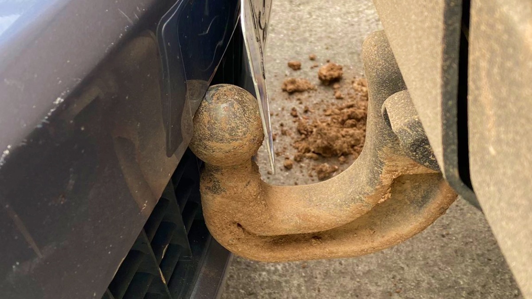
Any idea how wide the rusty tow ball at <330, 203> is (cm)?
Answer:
17.0 centimeters
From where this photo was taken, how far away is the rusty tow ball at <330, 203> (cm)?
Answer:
57.0 centimeters
